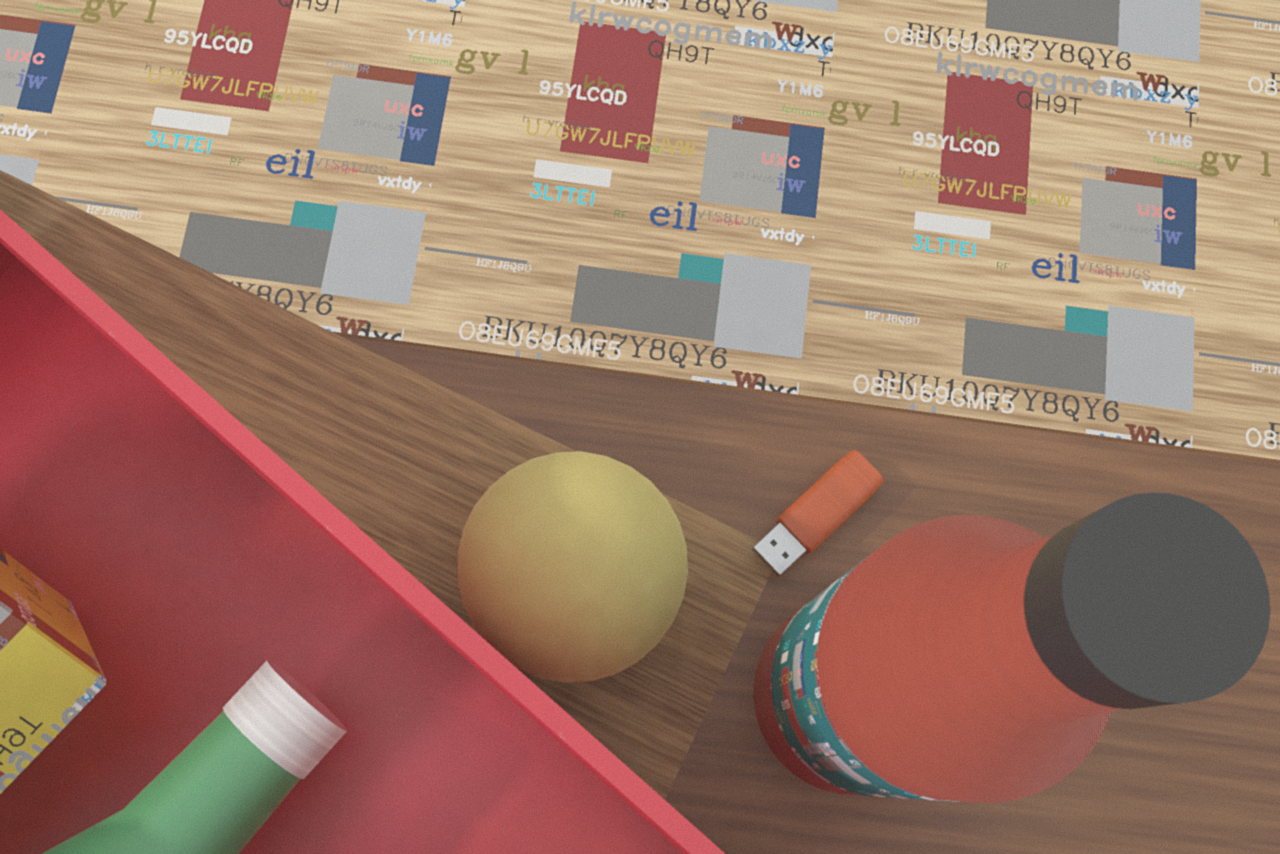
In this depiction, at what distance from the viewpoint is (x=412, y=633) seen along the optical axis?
40.6cm

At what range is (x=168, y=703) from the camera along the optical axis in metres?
0.398

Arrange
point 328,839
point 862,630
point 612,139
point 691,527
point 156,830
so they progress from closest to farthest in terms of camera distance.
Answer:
point 862,630
point 156,830
point 328,839
point 691,527
point 612,139

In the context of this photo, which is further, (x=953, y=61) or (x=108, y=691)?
(x=953, y=61)

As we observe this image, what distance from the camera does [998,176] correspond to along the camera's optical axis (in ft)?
3.744

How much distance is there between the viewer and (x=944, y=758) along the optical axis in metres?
0.256

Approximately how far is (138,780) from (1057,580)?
30.3cm

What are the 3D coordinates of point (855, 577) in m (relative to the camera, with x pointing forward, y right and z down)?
(0.280, 0.046, 0.032)

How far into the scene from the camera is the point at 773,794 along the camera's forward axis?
0.401 m

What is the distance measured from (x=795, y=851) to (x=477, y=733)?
10.2cm

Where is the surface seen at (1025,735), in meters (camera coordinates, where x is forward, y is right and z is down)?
(0.239, 0.070, 0.056)

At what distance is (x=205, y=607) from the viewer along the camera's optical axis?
1.331ft

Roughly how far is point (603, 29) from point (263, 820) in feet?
3.039

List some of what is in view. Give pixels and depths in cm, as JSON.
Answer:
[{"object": "plug", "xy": [819, 512], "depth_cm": 41.5}]

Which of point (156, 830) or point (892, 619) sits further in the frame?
point (156, 830)

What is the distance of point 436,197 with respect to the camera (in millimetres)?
1114

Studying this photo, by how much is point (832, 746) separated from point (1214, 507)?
0.636ft

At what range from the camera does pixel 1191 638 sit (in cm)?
18.6
